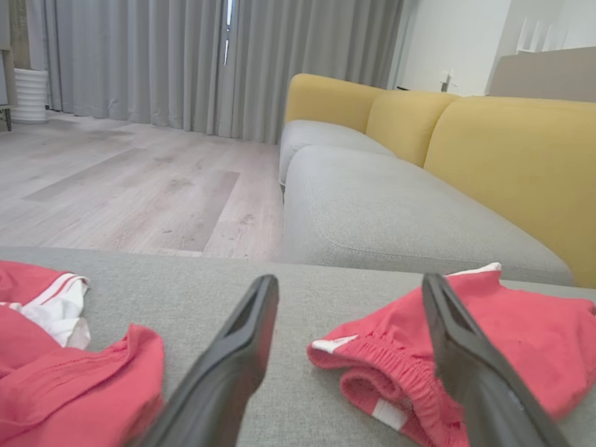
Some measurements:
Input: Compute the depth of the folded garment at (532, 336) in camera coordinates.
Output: approximately 283 mm
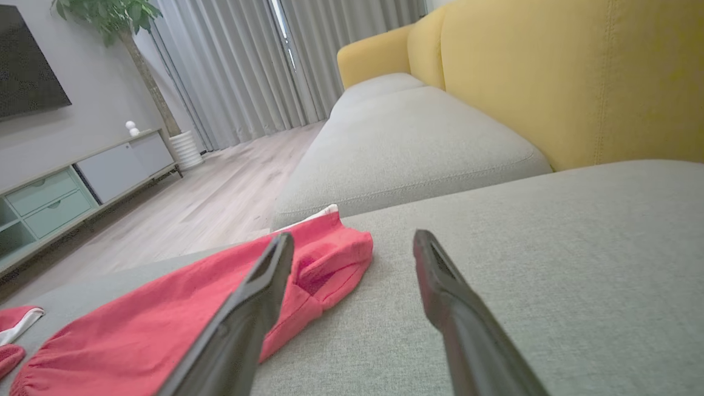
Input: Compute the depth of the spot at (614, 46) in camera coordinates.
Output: approximately 412 mm
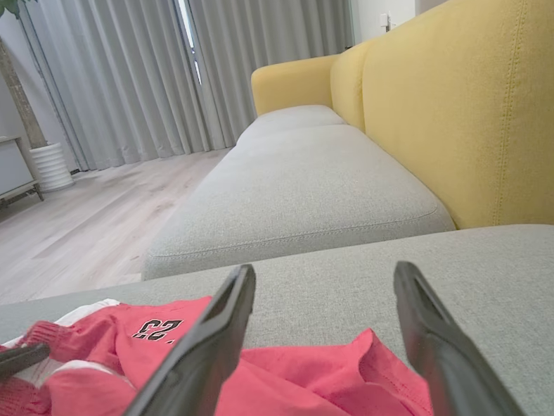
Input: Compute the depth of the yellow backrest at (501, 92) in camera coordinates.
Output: approximately 463 mm
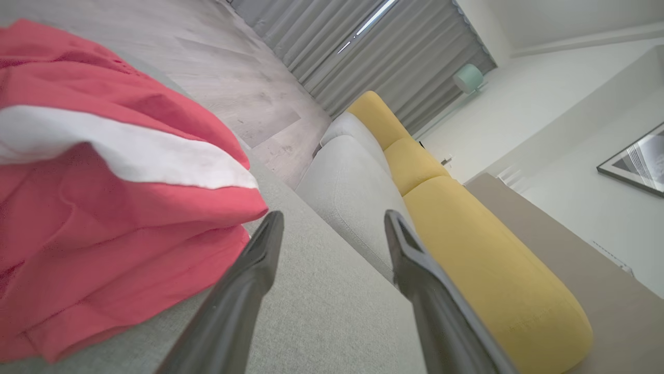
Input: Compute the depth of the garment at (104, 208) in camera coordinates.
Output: approximately 117 mm
